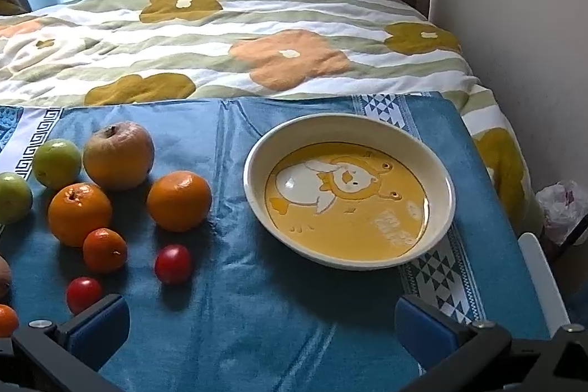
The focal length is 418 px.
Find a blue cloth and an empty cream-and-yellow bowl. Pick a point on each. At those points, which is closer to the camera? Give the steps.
Blue cloth: pixel (254, 304), depth ≈ 32.9 cm
Empty cream-and-yellow bowl: pixel (437, 181), depth ≈ 39.6 cm
Compare the depths: 32.9 < 39.6
Closer: blue cloth
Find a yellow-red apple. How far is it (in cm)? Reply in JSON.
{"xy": [119, 155], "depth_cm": 38.4}
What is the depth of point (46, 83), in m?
0.962
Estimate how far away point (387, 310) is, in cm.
32.5
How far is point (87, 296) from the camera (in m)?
0.310
